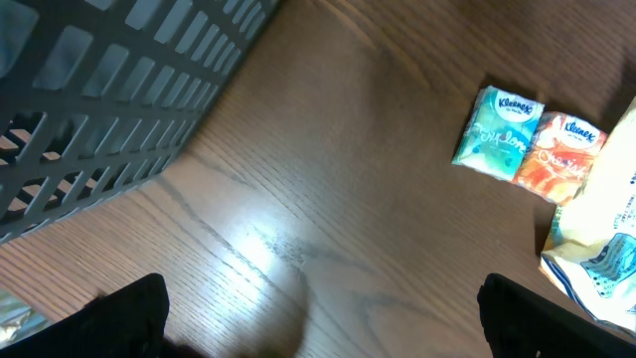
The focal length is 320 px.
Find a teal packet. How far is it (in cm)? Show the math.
Pixel: (507, 114)
Edges: (484, 173), (513, 93)
Apparent size = sqrt((513 - 484)^2 + (173 - 93)^2) = 85 px
Actual size: about 7.3 cm
Distance = focal length * actual size / apparent size = 320 * 7.3 / 85 = 27.5 cm
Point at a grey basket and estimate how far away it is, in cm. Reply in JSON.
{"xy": [117, 66], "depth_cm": 15.2}
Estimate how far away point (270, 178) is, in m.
0.327
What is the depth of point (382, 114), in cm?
31.5
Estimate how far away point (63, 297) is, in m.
0.350
